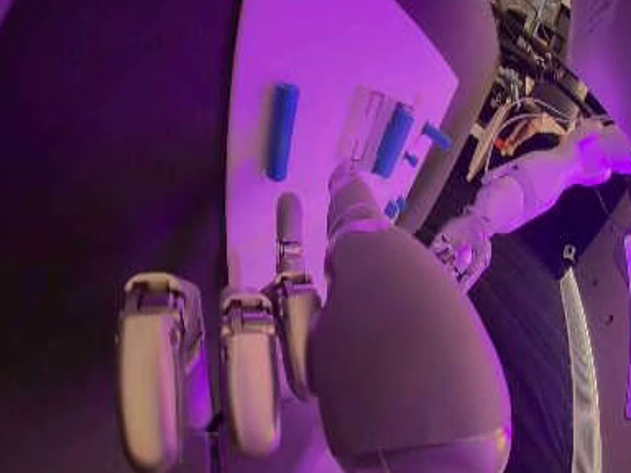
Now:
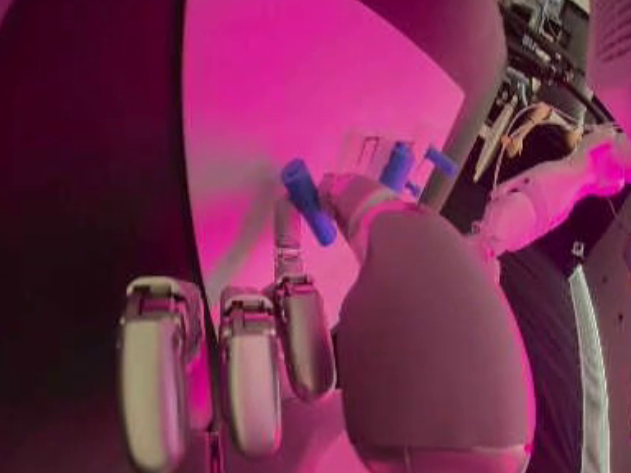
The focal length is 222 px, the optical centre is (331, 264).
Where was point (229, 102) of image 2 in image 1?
[275, 35]
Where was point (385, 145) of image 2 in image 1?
[388, 104]
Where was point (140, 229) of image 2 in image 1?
[185, 125]
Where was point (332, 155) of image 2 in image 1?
[346, 105]
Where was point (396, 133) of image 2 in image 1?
[398, 96]
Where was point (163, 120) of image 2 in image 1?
[224, 34]
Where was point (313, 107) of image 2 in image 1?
[334, 58]
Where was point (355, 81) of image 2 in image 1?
[368, 45]
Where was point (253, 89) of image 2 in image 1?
[294, 30]
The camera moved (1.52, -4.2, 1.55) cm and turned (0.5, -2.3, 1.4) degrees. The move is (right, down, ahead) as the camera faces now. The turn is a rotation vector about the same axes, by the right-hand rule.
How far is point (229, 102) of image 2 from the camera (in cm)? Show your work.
In image 1: (275, 35)
Lens distortion: too large to triangulate
Depth ≈ 8.1 cm
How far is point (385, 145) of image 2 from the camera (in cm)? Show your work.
In image 1: (388, 104)
Lens distortion: too large to triangulate
Depth ≈ 17.0 cm
